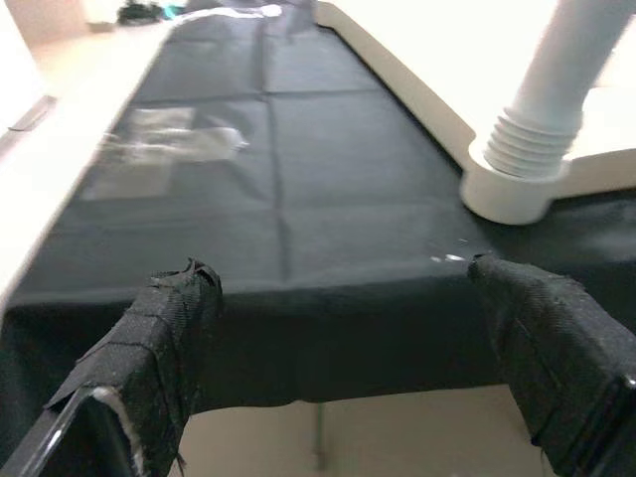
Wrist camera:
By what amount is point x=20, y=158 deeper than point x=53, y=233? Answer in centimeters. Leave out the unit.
5.0

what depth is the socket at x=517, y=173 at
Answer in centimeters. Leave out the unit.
19.2

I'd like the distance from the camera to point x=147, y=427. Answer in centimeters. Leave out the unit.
6.5

